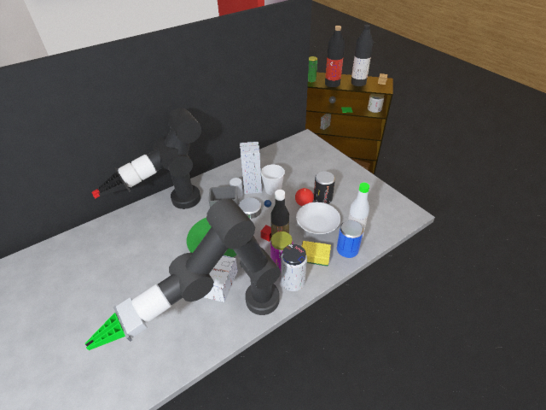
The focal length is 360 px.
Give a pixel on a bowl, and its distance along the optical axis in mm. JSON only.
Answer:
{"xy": [318, 218], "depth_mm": 1325}

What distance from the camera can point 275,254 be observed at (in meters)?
1.10

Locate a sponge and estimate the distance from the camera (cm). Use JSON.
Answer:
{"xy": [316, 253], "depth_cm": 116.5}

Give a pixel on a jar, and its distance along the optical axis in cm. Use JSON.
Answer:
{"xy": [293, 267], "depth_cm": 102.1}

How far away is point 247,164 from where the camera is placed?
1.33 meters

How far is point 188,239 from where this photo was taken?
1.25 m

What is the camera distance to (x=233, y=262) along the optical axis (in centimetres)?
110.6

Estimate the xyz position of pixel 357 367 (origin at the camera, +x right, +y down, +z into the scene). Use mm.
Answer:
(396, 759, 1689)

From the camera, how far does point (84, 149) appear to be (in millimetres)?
1208

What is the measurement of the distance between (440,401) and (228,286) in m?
1.17

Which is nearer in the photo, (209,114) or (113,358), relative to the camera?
(113,358)

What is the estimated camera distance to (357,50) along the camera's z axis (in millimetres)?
1945

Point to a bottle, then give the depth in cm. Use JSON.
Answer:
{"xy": [280, 213], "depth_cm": 112.4}

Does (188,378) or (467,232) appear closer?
(188,378)

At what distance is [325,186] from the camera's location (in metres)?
1.31

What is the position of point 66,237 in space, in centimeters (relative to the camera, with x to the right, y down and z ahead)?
(-73.4, 11.4, 128.8)

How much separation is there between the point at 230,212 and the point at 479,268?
1.85 meters

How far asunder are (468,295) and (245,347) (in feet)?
4.85

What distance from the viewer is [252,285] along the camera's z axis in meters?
1.01

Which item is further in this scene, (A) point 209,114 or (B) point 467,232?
(B) point 467,232

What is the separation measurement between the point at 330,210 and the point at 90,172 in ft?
2.84
